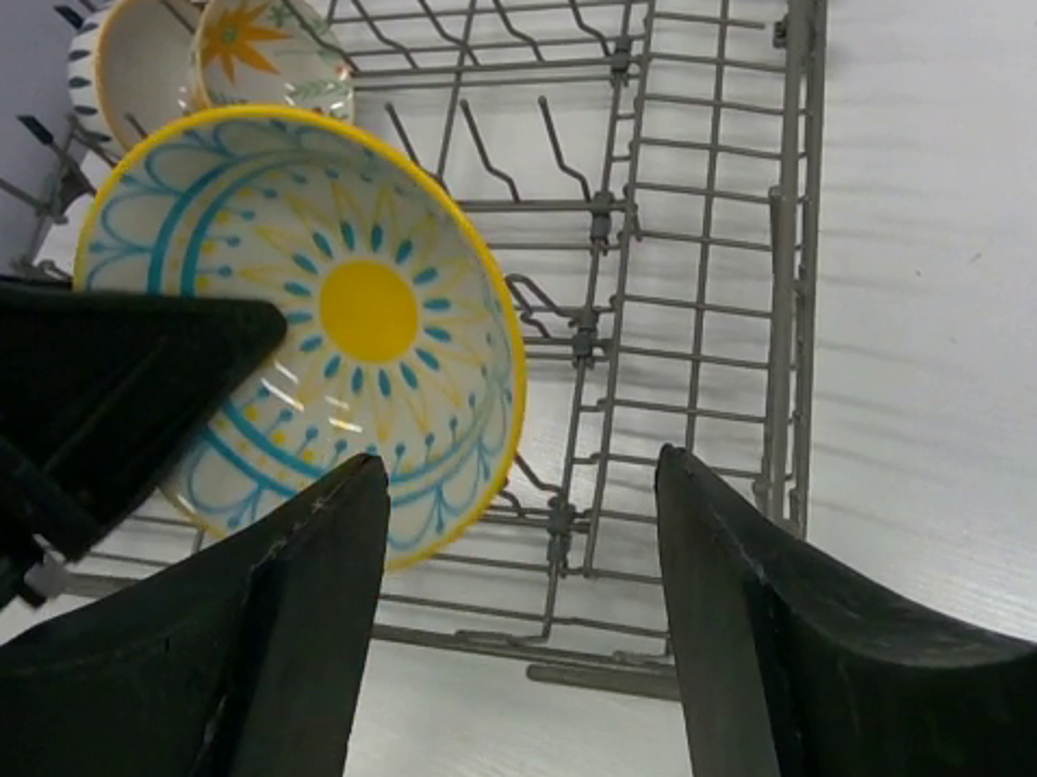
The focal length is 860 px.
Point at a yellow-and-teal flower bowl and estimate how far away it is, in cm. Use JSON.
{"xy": [278, 205], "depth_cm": 22.3}
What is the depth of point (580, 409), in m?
0.473
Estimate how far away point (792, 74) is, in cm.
27.0
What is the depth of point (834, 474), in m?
0.458
